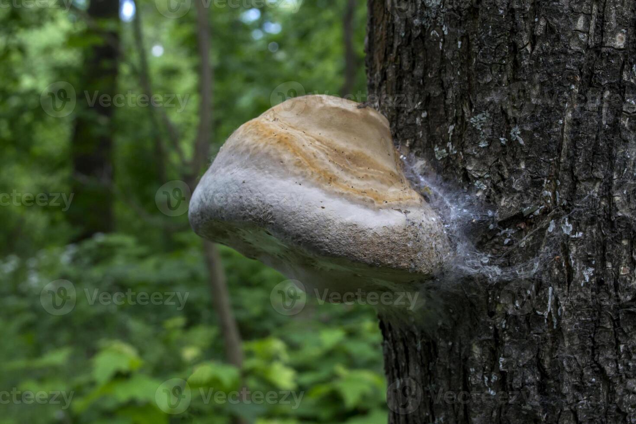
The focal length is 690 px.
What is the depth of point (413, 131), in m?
0.42
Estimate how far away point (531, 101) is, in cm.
39.5
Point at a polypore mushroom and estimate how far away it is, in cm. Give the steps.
Pixel: (319, 198)
Opposite edges: (214, 160), (447, 246)
Size in the image = √((447 - 214)² + (246 - 160)²) = 248 px
True size ≈ 14.5 cm
Distance = focal length × true size / size in the image = 690 × 14.5 / 248 = 40.3 cm
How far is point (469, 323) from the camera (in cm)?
40.8
